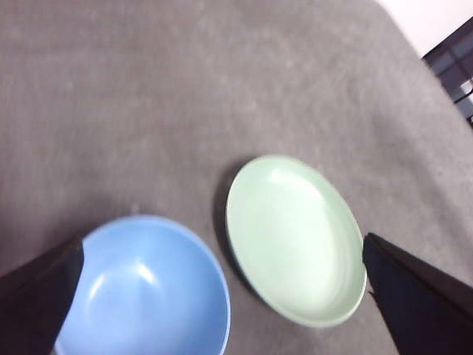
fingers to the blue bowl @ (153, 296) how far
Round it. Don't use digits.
ten inches
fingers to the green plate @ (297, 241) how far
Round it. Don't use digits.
fourteen inches
